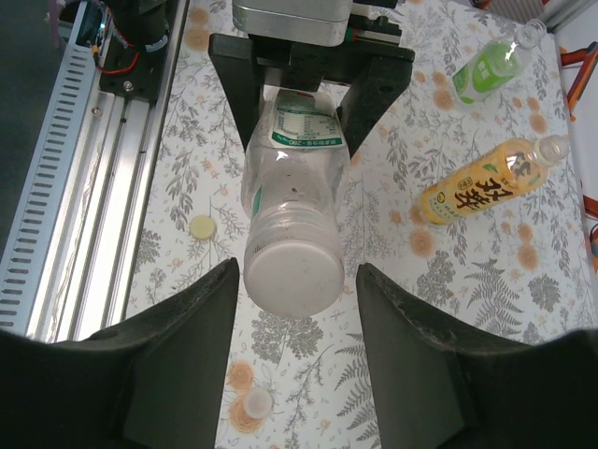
Give the lateral move that would center the gripper on the pale yellow cap at (202, 226). Reply in plain English. About 0.120 m to the left.
Along the approach direction, how far is the white cap at (258, 399) past the fingertips? Reply in plain English. 0.036 m ahead.
Please report the left/right offset of the white cap at (258, 399) from the gripper. Reply in plain English. Should be 0.048 m to the left.
How far forward along the tool axis does the pale yellow cap at (202, 226) sit relative to the gripper's fingertips? Reply in plain English. I'd say 0.204 m.
